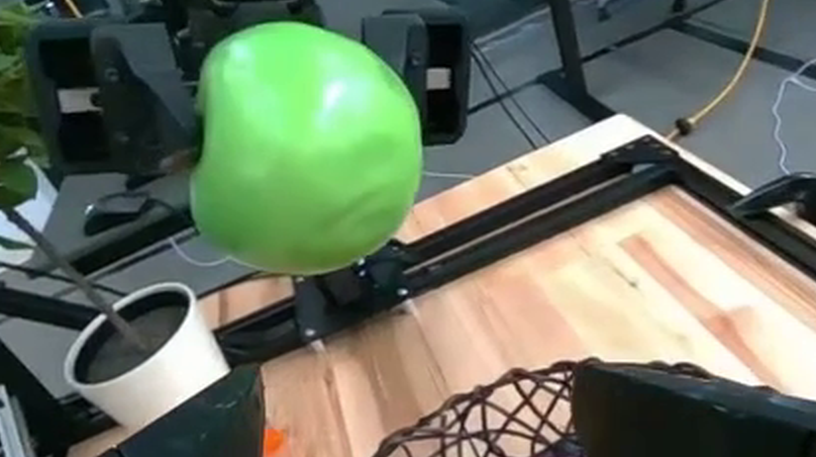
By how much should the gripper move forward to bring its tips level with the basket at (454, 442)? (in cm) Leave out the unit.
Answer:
25.5
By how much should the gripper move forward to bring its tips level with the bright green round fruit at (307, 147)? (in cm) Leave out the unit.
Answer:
8.0
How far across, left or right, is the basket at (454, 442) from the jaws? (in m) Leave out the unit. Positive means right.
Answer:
0.049
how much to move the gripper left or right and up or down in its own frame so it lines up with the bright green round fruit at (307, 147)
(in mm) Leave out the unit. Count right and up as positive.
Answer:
[-25, 28]
